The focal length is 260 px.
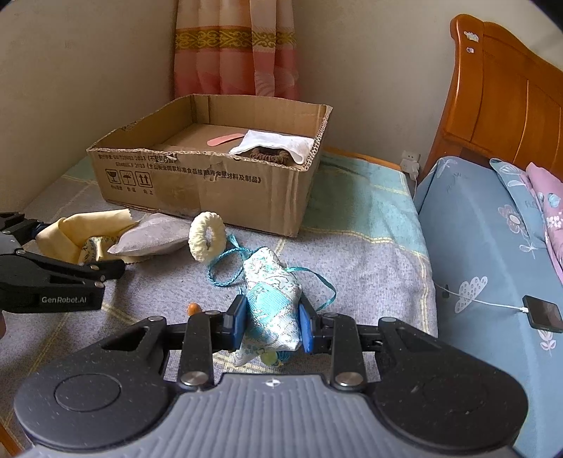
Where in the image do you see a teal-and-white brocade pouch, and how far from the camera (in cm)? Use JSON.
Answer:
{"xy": [273, 299], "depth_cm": 12.9}

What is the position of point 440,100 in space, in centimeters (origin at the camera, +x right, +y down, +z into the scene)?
(68.2, -58.2, 79.7)

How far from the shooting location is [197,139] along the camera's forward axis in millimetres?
382

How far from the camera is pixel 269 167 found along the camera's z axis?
202 mm

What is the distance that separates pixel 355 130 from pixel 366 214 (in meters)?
0.875

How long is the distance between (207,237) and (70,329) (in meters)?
0.149

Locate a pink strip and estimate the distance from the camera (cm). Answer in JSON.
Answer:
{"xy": [225, 139], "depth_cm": 38.0}

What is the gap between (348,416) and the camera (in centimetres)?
4.4

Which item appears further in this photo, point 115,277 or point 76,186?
point 76,186

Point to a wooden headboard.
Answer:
[510, 99]

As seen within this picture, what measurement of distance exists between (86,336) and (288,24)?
2.894 feet

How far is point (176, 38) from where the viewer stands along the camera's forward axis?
0.524 metres

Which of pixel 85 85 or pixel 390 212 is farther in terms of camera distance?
pixel 85 85

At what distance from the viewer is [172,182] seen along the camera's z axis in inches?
9.30

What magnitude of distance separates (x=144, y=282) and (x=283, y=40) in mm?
776

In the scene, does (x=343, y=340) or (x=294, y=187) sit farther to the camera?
(x=294, y=187)

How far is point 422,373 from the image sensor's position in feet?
0.173

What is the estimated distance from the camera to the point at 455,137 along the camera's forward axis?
0.730 m

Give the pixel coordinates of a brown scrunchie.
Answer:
[269,155]

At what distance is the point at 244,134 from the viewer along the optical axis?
1.324ft

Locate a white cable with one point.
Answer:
[494,303]

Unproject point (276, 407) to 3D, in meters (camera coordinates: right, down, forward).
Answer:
(0.000, 0.035, 0.048)
